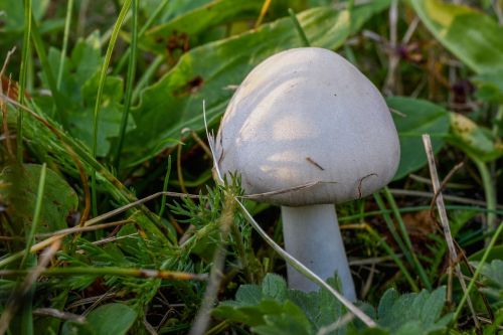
Prompt: distance from camera to the serrated green leaf at (x=87, y=93) (cm)?
Response: 40.0 cm

Prompt: Where along the depth axis is pixel (x=476, y=25), counting from the camera (cm)?
Response: 45.3 cm

Prompt: Let me know the depth of the green leaf at (x=281, y=308). (Unit: cm)
Response: 27.5 cm

Prompt: What depth does the camera see the mushroom at (x=310, y=150) at (cm)?
Response: 30.4 cm

